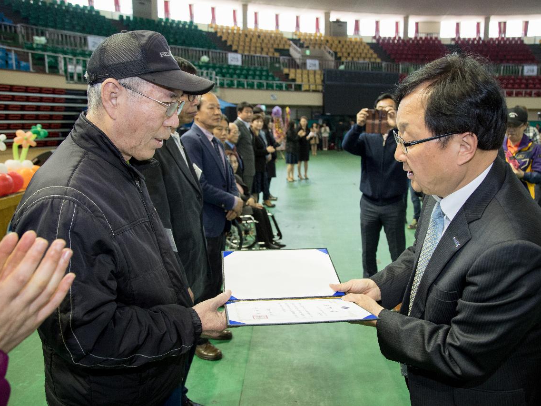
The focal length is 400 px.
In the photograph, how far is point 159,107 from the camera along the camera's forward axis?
129 cm

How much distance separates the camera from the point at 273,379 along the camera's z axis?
2569 millimetres

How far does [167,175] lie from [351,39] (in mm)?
25083

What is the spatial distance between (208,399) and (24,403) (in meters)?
1.04

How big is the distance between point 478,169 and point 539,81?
82.5 feet

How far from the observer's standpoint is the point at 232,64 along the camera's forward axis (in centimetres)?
1893

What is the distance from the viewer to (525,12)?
79.0 ft

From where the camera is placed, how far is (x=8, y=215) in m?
3.78

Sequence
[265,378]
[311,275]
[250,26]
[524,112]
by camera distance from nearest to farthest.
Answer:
[311,275]
[265,378]
[524,112]
[250,26]

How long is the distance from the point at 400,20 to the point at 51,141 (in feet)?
78.1

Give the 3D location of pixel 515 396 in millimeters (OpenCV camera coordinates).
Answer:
(689, 544, 1108)

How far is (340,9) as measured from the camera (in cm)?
2440

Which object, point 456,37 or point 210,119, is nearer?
point 210,119

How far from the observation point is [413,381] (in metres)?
1.27

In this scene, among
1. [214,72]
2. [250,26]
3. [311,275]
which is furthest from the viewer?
[250,26]

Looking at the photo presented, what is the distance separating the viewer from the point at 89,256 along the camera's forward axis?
106 centimetres

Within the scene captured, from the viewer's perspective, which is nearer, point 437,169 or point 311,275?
point 437,169

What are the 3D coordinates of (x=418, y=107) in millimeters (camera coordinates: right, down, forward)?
(432, -277, 1153)

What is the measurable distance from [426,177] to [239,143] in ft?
16.6

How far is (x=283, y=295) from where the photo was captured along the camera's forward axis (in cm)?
141

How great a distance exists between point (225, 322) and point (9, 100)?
11.7m

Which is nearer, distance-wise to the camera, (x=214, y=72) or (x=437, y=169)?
(x=437, y=169)

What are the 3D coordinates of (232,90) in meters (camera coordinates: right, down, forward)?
(-1.61, -4.82, 17.27)
